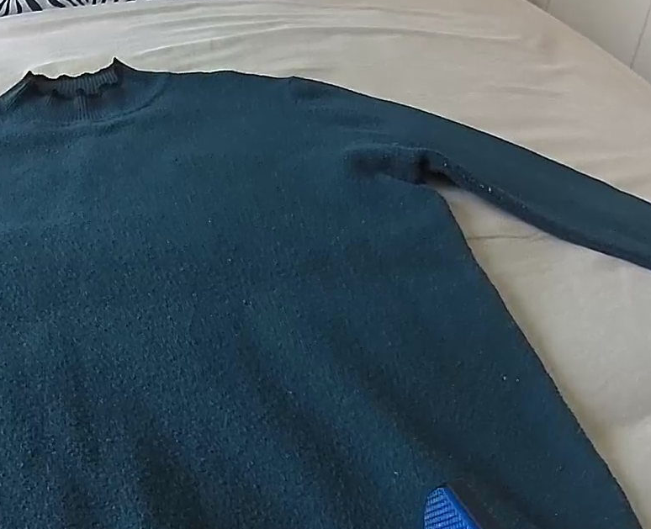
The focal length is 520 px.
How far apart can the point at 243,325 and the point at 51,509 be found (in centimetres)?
15.8

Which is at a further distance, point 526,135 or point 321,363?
point 526,135

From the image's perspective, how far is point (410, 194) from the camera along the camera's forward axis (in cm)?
43.5

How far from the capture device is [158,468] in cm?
23.6

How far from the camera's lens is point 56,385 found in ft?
0.854

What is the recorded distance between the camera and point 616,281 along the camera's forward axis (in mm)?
412

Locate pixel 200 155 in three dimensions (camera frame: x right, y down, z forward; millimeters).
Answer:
(-106, -98, 442)

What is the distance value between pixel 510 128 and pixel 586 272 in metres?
0.249

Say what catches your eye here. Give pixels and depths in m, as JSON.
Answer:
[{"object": "collar", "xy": [75, 85], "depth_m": 0.523}, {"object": "dark teal sweater", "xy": [140, 317], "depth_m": 0.307}, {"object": "bed", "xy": [394, 39], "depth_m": 0.776}]

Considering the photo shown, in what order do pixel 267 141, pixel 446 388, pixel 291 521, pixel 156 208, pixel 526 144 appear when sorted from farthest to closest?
pixel 526 144 → pixel 267 141 → pixel 156 208 → pixel 446 388 → pixel 291 521

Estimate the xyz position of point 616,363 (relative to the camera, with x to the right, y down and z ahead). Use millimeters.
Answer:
(222, 64, 341)

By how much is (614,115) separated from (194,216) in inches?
28.35

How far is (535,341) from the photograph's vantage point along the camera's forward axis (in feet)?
1.137

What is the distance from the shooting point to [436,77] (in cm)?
67.6

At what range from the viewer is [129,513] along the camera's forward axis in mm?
215

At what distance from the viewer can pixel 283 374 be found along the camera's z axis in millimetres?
294

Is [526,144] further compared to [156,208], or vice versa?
[526,144]

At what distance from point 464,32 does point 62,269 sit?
33.27 inches
